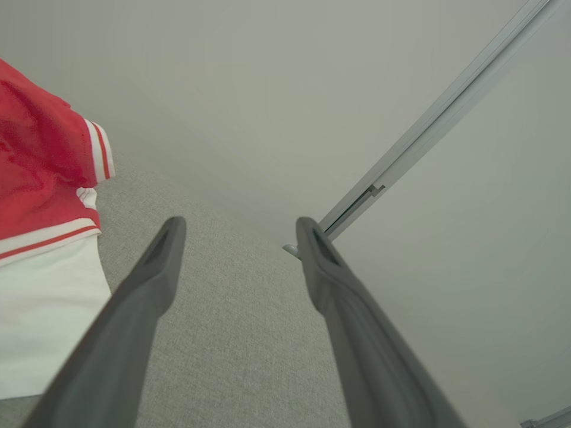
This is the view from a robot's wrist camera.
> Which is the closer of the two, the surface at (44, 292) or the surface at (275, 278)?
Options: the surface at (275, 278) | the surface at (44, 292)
the surface at (44, 292)
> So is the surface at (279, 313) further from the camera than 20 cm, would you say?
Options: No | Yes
Yes
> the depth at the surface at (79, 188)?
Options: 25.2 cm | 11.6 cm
25.2 cm
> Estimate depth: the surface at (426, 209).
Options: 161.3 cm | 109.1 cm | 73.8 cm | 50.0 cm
73.8 cm
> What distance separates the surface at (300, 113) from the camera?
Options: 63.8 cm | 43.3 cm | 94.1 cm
63.8 cm
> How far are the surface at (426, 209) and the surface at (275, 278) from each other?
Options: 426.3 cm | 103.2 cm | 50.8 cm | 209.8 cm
50.8 cm
